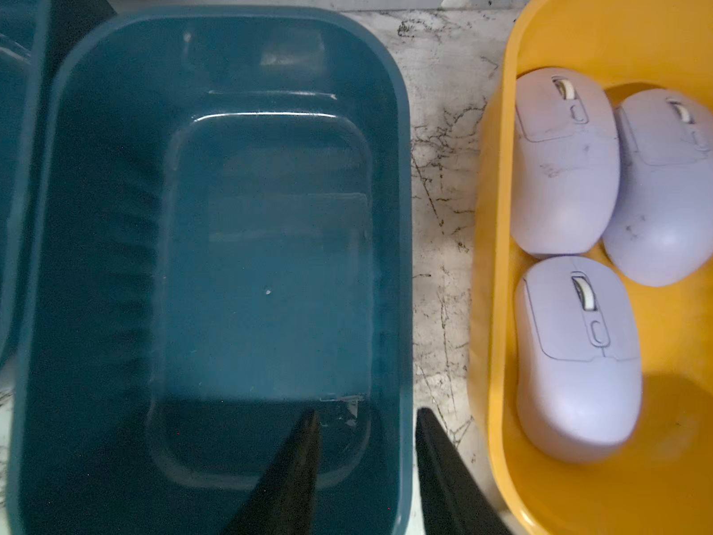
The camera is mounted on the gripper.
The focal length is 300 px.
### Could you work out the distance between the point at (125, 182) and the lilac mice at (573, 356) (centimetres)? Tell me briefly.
That's roughly 26.0 cm.

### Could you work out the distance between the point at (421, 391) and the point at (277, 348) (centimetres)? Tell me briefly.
That's roughly 9.2 cm.

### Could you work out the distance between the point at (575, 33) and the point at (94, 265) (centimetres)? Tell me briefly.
That's roughly 28.1 cm.

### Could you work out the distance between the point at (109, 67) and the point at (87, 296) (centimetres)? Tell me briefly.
That's roughly 11.0 cm.

